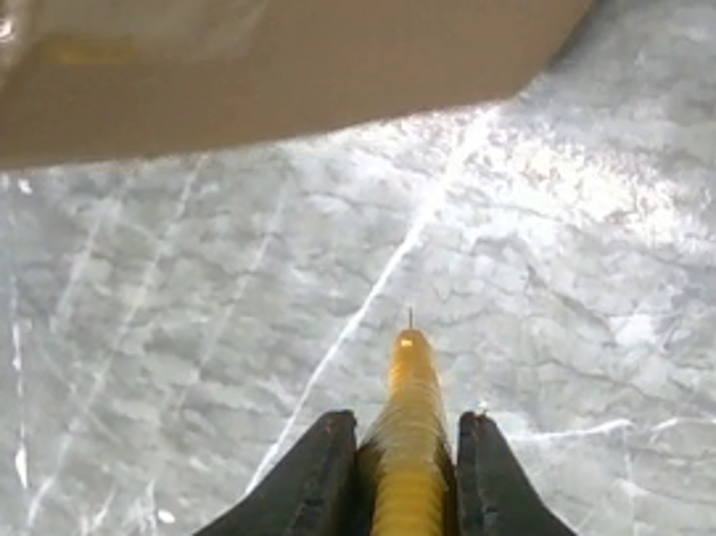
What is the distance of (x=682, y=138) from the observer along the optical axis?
10.13 inches

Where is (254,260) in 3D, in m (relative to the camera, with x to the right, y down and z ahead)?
(-0.034, -0.002, 0.354)

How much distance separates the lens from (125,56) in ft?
0.417

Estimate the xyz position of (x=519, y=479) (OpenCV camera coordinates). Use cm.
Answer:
(1.8, 2.4, 11.5)

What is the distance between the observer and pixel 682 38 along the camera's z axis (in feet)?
0.818

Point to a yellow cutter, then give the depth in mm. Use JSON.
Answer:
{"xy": [410, 479], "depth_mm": 122}

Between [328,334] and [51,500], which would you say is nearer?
[328,334]

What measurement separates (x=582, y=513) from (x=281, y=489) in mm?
221

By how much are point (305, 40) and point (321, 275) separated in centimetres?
18.5

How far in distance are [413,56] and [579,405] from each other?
14.4cm

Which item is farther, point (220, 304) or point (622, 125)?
point (220, 304)

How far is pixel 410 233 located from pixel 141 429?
0.540 ft

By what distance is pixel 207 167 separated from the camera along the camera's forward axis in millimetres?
352

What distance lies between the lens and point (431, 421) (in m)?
0.146

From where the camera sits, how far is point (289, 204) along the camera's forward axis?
1.108 ft

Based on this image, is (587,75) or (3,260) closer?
(587,75)

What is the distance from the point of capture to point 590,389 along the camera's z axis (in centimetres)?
29.6

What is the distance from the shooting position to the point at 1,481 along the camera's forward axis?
0.492 m
